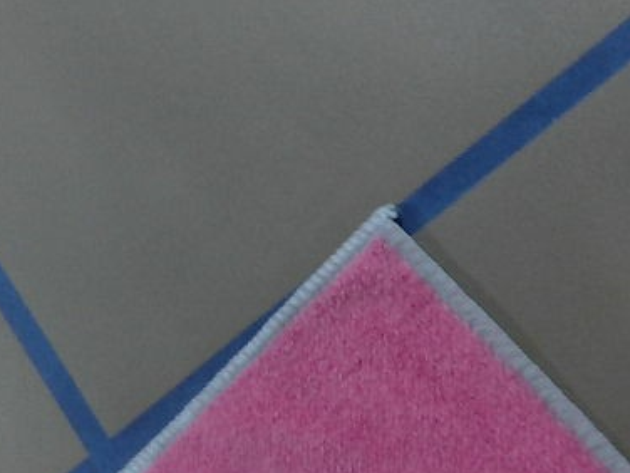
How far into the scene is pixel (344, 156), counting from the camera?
Estimated at 9.6 in.
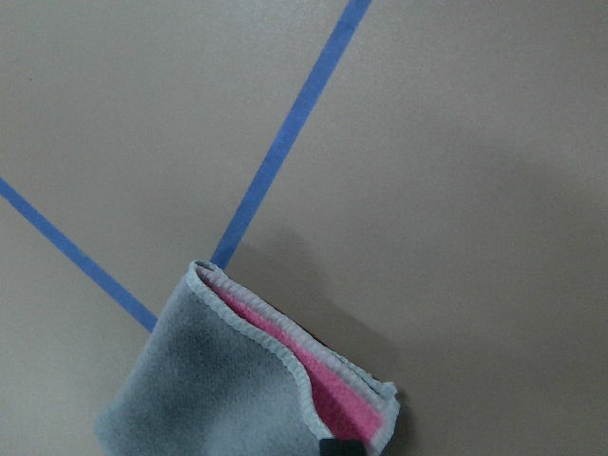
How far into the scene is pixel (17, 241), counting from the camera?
Estimated at 11.5 in.
